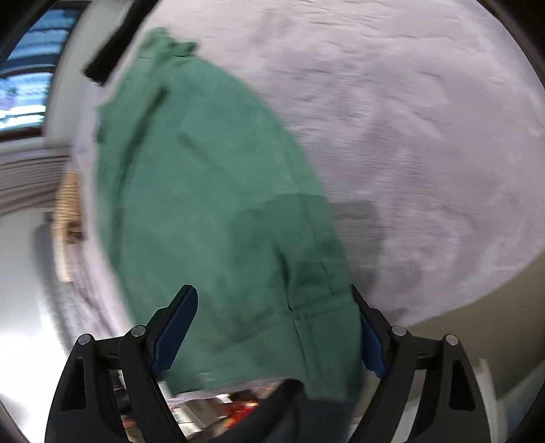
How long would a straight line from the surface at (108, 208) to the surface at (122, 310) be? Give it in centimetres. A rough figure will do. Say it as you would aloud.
Thirty-six centimetres
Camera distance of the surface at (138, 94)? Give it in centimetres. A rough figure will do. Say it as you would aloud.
Twenty-four centimetres
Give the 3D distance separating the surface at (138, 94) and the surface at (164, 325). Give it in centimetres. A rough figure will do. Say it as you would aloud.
Thirty-six centimetres
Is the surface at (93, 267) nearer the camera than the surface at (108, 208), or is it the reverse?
The surface at (108, 208)
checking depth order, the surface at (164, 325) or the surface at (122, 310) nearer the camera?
The surface at (164, 325)
